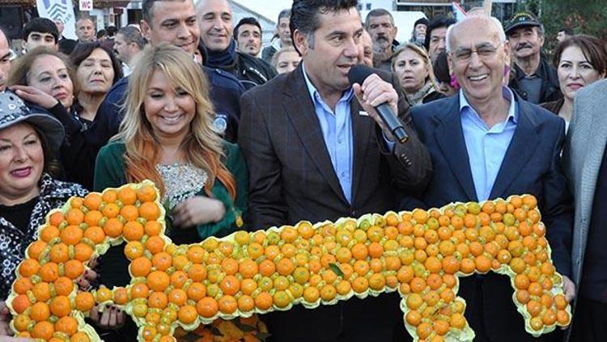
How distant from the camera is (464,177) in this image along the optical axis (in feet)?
11.4

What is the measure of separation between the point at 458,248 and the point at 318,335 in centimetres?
75

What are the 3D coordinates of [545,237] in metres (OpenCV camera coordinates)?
(1.14, 0.31, 3.54)

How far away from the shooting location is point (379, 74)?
11.2 ft

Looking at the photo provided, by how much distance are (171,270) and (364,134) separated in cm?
112

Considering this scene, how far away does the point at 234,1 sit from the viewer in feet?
53.7

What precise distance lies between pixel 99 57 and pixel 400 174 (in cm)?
339

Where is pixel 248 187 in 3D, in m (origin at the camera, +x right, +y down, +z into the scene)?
(-0.26, 0.08, 3.58)

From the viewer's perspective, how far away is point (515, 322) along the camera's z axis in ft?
11.2

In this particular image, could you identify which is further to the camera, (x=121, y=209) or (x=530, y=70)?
(x=530, y=70)

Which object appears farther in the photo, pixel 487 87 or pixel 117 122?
pixel 117 122

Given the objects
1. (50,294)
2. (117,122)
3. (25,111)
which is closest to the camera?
(50,294)

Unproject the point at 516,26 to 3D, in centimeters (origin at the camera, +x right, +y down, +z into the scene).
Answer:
(212, -144, 752)

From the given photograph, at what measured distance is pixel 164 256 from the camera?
3.02m

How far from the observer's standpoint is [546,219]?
3.57 m

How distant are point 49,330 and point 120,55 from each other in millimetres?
6762

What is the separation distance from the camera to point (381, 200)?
3.60 meters

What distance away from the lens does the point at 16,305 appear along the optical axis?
115 inches

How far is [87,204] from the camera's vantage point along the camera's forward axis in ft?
9.91

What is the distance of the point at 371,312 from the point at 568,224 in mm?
1004

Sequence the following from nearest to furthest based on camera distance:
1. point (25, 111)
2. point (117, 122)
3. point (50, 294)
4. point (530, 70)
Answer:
point (50, 294), point (25, 111), point (117, 122), point (530, 70)

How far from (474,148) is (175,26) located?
78.3 inches

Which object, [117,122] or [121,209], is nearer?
[121,209]
